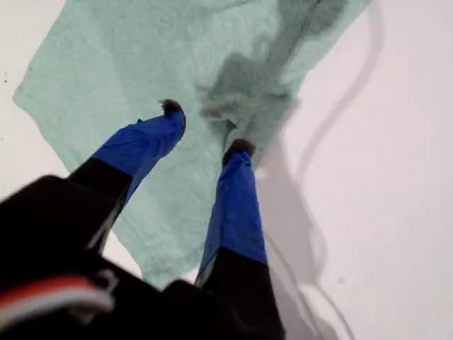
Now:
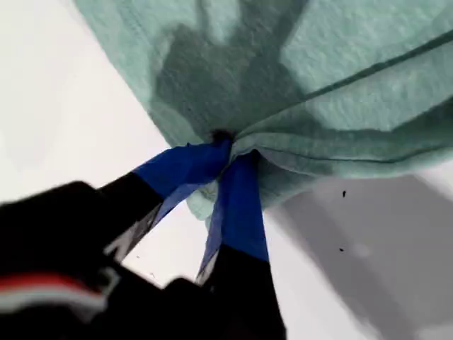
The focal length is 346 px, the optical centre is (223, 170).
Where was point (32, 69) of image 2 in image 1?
[42, 171]
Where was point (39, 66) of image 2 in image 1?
[46, 169]
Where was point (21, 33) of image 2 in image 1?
[40, 156]
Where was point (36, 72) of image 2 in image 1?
[44, 172]
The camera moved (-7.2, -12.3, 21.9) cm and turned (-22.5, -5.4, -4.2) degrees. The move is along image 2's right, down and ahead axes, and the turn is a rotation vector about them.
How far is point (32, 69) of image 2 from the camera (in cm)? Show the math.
In image 1: (42, 171)
Lens distortion: small
Without the rotation = (42, 171) rotated by (22.5, 5.4, 4.2) degrees = (74, 18)
Shift in y = 18 - 69 = -51 px
Pixels from centre = 18 - 170 = -152 px
Depth = (focal length * move down - pixels from centre * move ahead) / shift = (346 * (-12.3) - (-152) * 21.9) / (-51) = (-4255.8 - (-3328.8)) / (-51) = -927 / (-51) = 18.2 cm
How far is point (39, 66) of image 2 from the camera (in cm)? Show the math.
In image 1: (46, 169)
Lens distortion: small
Without the rotation = (46, 169) rotated by (22.5, 5.4, 4.2) degrees = (78, 16)
Shift in y = 16 - 66 = -50 px
Pixels from centre = 16 - 170 = -154 px
Depth = (focal length * move down - pixels from centre * move ahead) / shift = (346 * (-12.3) - (-154) * 21.9) / (-50) = (-4255.8 - (-3372.6)) / (-50) = -883.2 / (-50) = 17.7 cm
